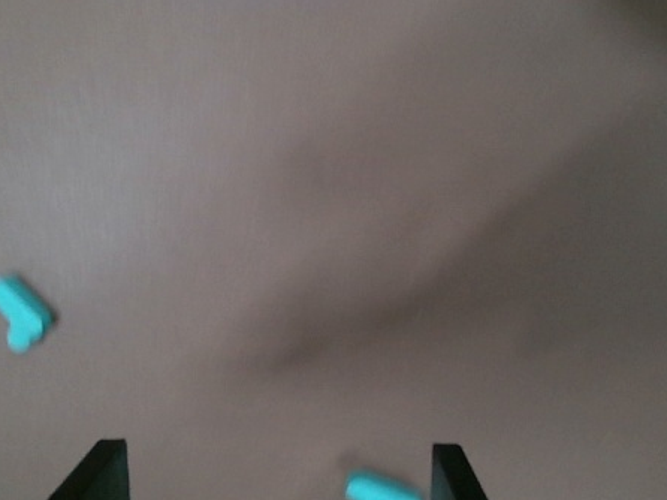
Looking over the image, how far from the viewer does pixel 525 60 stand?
0.201m

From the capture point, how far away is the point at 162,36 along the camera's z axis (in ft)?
0.652

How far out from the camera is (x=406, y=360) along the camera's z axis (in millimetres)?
222

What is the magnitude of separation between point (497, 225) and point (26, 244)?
0.174 m

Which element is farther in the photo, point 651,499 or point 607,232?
point 651,499

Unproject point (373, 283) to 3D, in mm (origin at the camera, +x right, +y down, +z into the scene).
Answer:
(15, 13, 216)

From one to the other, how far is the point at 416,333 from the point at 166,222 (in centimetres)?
10.2

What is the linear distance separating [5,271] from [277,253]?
0.103 meters

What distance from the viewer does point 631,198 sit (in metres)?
0.211

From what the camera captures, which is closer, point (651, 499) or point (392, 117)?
point (392, 117)

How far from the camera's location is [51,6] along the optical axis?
19.6 centimetres

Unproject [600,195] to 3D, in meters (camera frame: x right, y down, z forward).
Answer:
(0.096, -0.020, 0.210)

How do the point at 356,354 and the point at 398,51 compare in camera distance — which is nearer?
the point at 398,51

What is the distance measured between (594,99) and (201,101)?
13.8 centimetres

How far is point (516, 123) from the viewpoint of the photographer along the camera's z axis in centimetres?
20.5

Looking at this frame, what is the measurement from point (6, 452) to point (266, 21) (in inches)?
7.70

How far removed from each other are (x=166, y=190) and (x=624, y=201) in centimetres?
16.6

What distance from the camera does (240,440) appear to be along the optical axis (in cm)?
22.8

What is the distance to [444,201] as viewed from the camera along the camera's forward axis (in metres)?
0.210

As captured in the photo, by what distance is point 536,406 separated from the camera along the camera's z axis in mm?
226

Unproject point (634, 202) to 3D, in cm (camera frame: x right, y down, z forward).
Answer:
(10.9, -1.7, 21.1)
